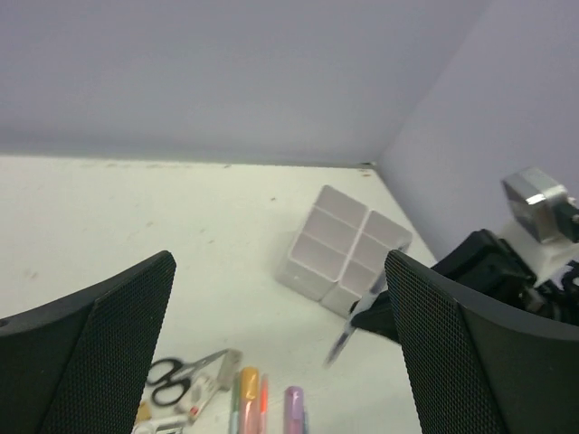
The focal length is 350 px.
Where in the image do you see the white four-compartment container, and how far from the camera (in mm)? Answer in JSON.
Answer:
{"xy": [344, 243], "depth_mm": 632}

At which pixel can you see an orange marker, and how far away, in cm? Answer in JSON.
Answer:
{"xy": [247, 398], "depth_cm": 47.0}

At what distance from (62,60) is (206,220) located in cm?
33.6

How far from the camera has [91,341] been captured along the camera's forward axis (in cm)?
9.1

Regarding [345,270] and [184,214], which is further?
[184,214]

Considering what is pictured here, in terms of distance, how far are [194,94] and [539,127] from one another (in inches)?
26.75

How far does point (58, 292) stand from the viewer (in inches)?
18.74

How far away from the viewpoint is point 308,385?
0.53m

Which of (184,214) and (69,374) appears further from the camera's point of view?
(184,214)

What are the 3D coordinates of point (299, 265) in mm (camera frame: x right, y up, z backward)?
(8, -76, -586)

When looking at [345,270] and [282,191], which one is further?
[282,191]

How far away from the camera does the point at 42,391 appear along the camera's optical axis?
2.90 inches

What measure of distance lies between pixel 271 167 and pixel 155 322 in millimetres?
727

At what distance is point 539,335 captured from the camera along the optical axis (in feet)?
0.21

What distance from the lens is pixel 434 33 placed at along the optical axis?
0.76 metres

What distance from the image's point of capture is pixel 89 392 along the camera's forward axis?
0.09 metres

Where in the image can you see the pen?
(341, 343)

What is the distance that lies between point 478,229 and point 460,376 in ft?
2.69

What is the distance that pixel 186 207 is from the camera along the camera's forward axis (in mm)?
662

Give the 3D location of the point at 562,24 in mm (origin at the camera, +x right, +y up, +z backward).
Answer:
(506, 369, -662)
